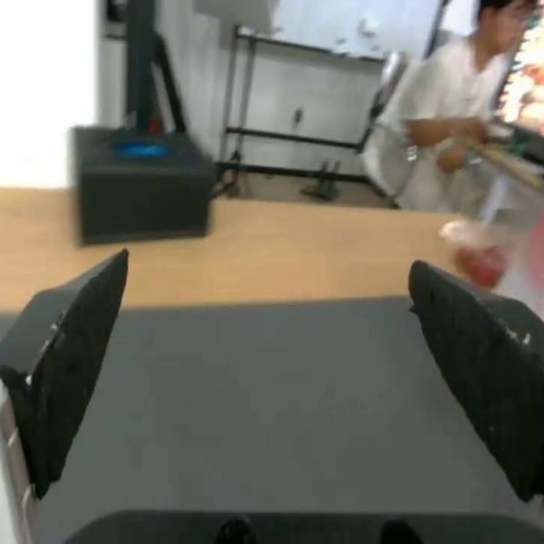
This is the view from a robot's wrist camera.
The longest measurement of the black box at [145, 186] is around 19.6 centimetres.
